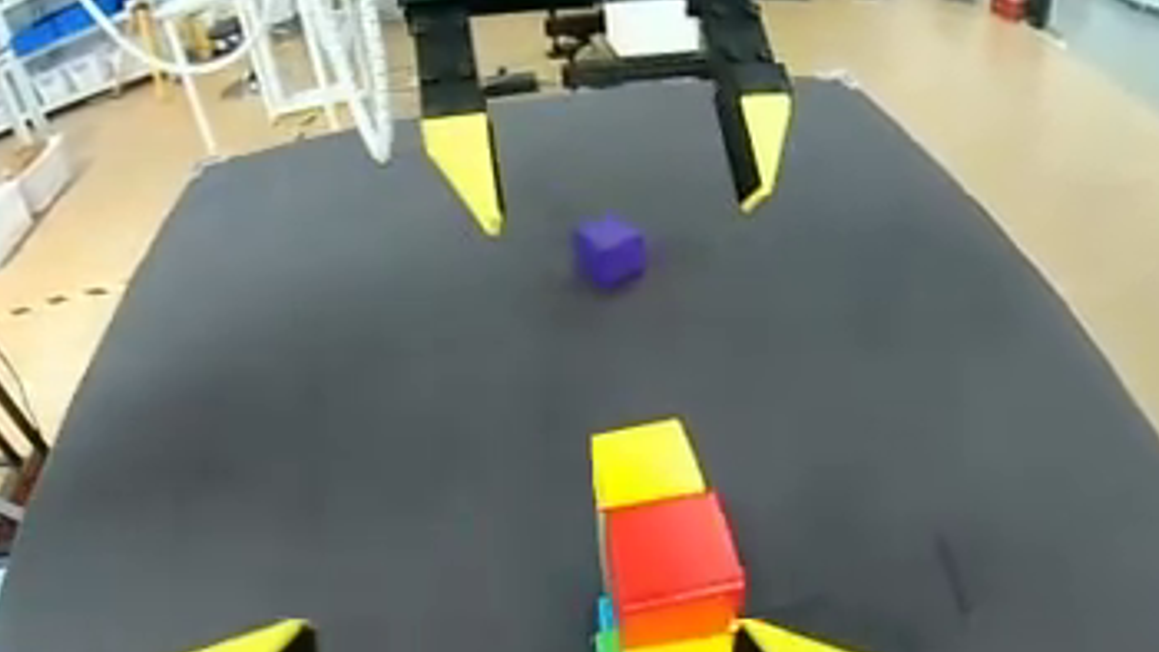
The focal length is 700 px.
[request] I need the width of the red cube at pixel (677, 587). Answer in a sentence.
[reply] A gripper closing on the red cube at pixel (677, 587) needs an opening of about 1.3 inches.
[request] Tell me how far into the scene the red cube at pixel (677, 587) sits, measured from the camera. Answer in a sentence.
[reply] From the lens, the red cube at pixel (677, 587) is about 6.3 inches away.
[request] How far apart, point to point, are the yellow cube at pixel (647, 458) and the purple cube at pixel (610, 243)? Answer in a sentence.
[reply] The Euclidean distance from the yellow cube at pixel (647, 458) to the purple cube at pixel (610, 243) measures 8.5 inches.
